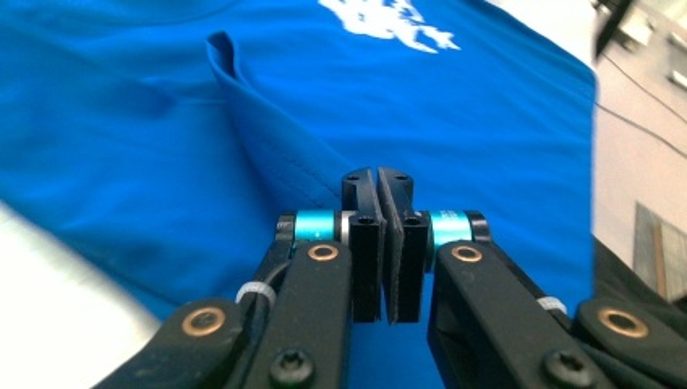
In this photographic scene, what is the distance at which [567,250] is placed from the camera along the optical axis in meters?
0.17

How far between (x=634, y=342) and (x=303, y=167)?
0.315 ft

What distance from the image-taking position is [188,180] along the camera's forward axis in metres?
0.12

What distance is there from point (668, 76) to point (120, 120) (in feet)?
9.87

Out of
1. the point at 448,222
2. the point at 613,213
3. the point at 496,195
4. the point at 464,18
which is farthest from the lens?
the point at 613,213

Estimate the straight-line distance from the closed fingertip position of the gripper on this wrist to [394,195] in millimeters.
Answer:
19

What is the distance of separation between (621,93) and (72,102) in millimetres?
2391

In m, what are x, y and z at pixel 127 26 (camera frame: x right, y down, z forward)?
(-0.094, -0.073, 0.151)

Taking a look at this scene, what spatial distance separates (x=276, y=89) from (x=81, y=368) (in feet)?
0.40

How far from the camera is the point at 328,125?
0.16 m

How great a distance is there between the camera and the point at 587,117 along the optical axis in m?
0.24

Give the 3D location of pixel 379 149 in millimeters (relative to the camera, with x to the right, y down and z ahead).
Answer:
(17, -21, 162)

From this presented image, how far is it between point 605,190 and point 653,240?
9.08 inches

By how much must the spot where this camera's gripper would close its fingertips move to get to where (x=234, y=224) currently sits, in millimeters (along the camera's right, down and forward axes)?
(-47, 8, 8)

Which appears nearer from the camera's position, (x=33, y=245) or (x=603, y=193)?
(x=33, y=245)

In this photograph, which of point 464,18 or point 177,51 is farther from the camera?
point 464,18

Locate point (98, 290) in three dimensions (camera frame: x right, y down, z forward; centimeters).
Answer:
(-7.1, 2.8, 10.0)

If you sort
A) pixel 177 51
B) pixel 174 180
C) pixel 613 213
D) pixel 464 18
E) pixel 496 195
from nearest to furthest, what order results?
pixel 174 180, pixel 177 51, pixel 496 195, pixel 464 18, pixel 613 213

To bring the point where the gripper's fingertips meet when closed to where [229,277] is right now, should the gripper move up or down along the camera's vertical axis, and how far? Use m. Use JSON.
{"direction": "down", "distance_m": 0.024}

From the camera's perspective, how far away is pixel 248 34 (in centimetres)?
17.3

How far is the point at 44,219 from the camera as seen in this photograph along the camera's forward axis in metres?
0.10

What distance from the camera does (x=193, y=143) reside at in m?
0.13

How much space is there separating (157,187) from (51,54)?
0.07 metres

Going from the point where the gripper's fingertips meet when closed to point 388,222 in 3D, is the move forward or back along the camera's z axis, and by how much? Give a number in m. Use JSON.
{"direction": "back", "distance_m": 0.024}

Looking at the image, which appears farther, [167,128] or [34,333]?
[167,128]

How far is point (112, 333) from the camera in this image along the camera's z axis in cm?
9.6

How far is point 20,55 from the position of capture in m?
0.13
